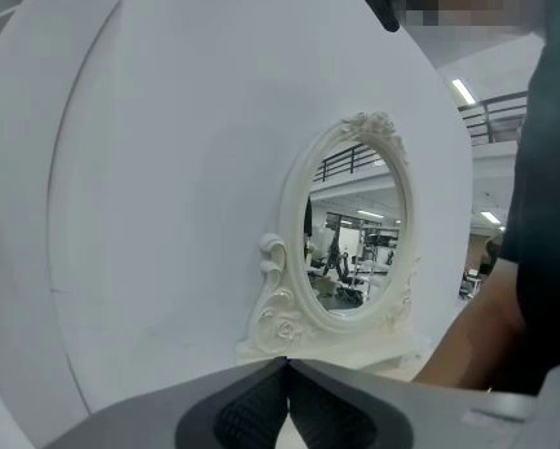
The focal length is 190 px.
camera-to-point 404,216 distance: 684 millimeters
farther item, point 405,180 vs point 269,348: point 405,180
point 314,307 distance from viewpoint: 496 millimeters
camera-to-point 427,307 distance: 781 millimeters
